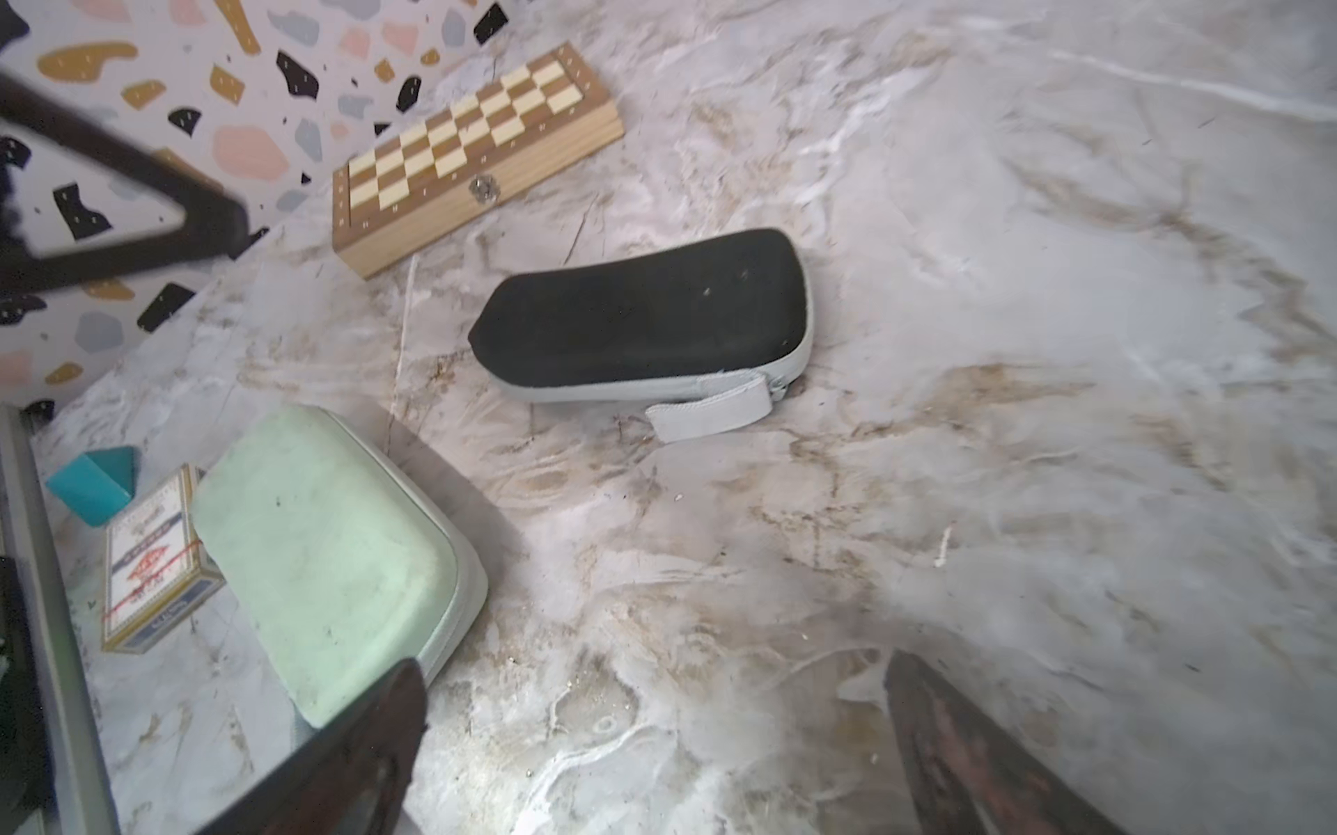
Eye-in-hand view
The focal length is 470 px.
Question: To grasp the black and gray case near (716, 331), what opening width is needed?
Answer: 3.6 in

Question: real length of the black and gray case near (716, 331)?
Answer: 6.2 in

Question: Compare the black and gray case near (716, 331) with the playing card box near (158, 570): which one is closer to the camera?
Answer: the black and gray case

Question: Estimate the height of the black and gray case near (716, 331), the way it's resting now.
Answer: 1.8 in

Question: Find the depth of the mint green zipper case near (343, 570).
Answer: 8.0 in

